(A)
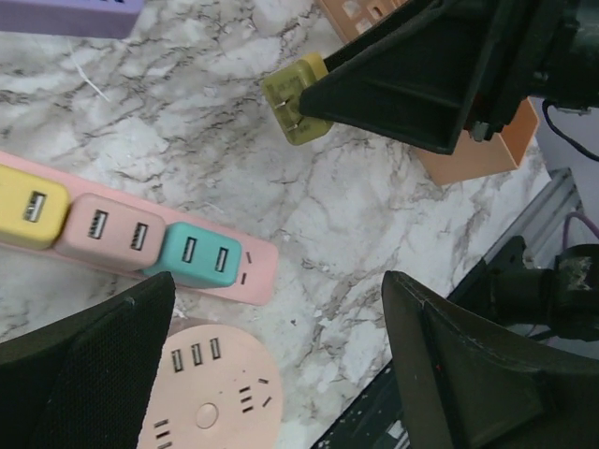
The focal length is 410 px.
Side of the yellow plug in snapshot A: left.
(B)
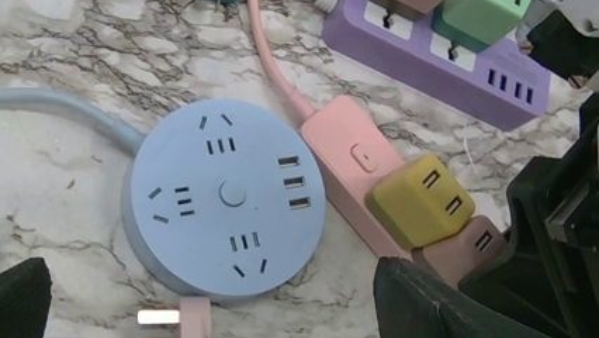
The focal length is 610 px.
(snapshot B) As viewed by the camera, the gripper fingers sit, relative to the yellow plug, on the left.
